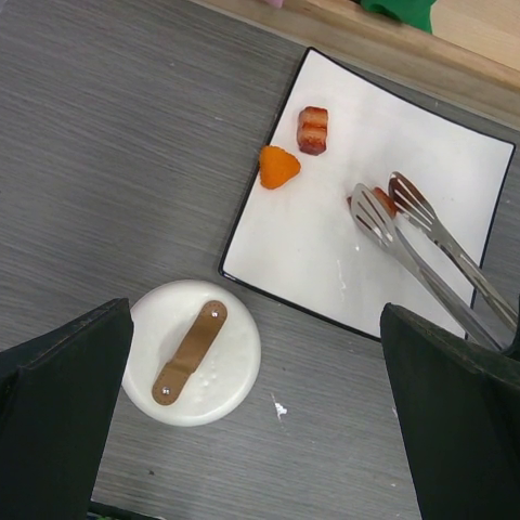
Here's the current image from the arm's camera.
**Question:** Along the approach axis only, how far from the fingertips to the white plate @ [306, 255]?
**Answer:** Roughly 14.2 centimetres.

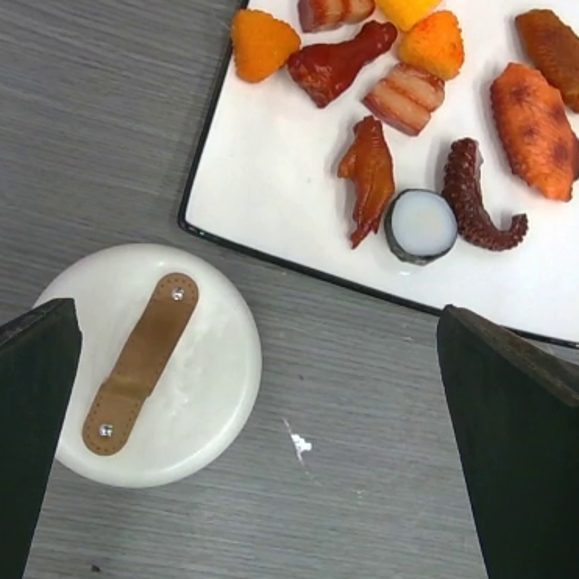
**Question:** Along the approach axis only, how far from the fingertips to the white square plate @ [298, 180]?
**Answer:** Roughly 13.2 centimetres.

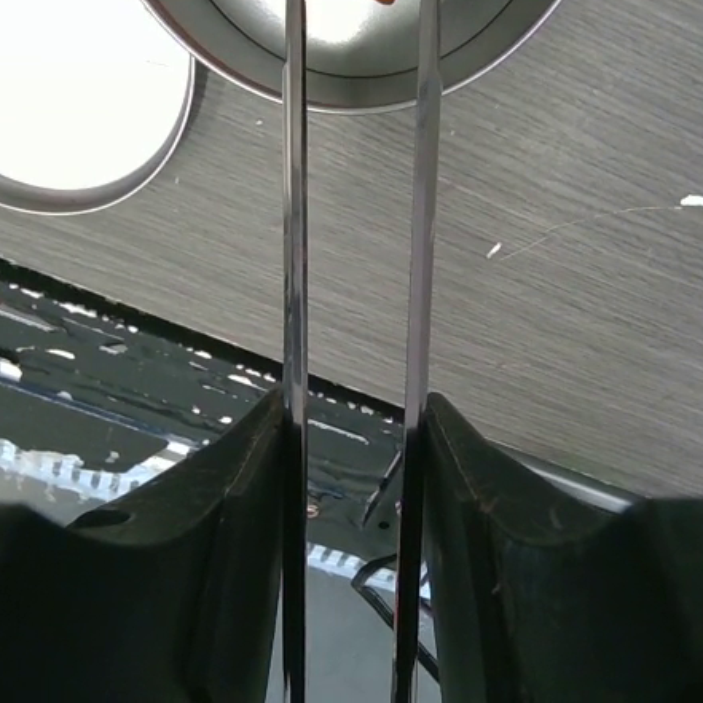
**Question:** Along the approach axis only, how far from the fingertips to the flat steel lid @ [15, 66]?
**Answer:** Roughly 15.1 centimetres.

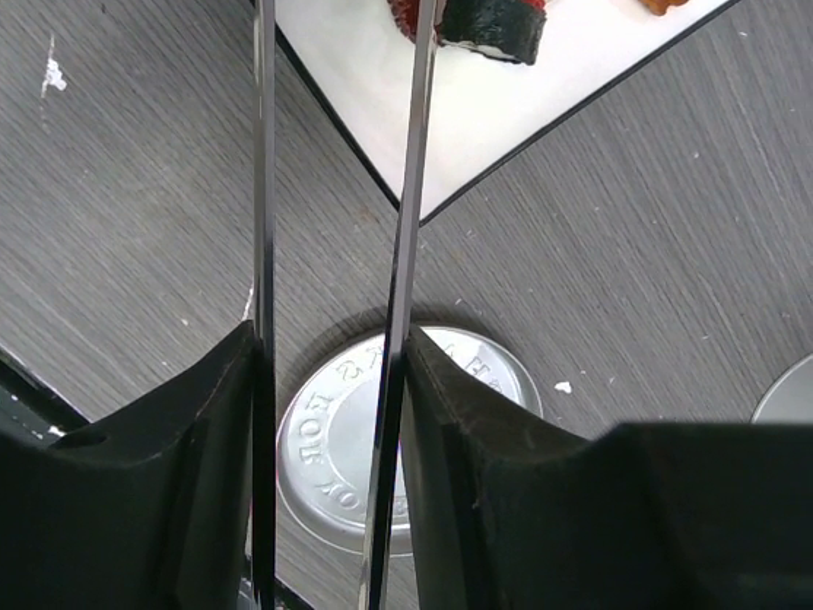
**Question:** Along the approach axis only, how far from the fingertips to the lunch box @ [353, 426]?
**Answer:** Roughly 4.2 centimetres.

